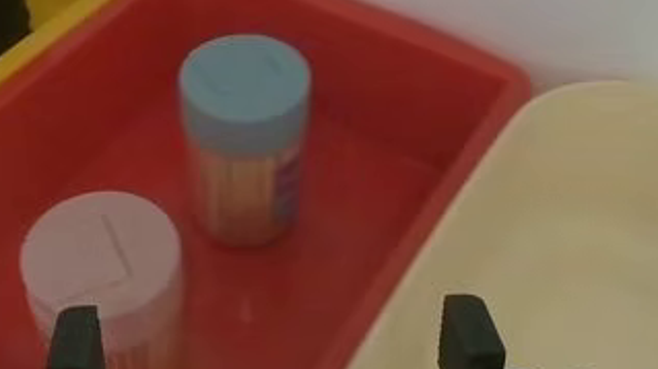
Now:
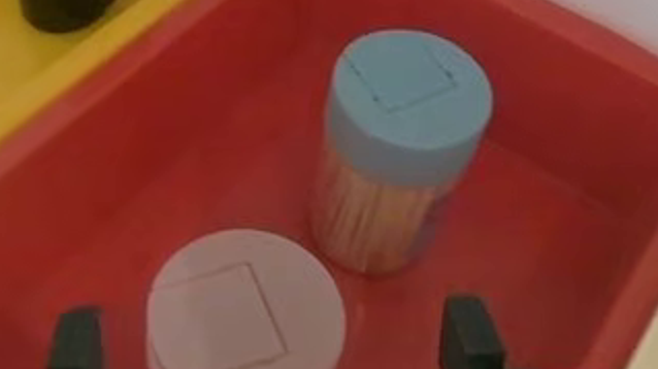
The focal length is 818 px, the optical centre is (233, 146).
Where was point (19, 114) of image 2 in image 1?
out of view
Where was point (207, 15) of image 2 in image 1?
[85, 41]
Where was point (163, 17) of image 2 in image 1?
[48, 46]
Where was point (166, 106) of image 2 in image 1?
[59, 120]
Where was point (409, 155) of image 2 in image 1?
[241, 126]
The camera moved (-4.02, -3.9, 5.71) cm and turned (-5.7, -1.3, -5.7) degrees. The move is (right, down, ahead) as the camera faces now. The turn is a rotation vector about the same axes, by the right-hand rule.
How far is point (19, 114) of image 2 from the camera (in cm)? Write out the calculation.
In image 1: out of view, so can't triangulate
Depth ≈ 25.2 cm
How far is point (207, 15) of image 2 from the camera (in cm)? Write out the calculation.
In image 1: (85, 41)
Lens distortion: small
Corrected for the turn = (85, 41) rotated by (5.7, 1.3, 5.7) degrees = (117, -56)
Shift in x = 117 − 207 = -90 px
Pixels from centre = 117 − 233 = -116 px
Depth = (focal length × move right − pixels from centre × move ahead) / shift = (818 × (-4.02) − (-116) × 5.71) / (-90) = (-3288.36 − (-662.36)) / (-90) = -2626 / (-90) = 29.2 cm
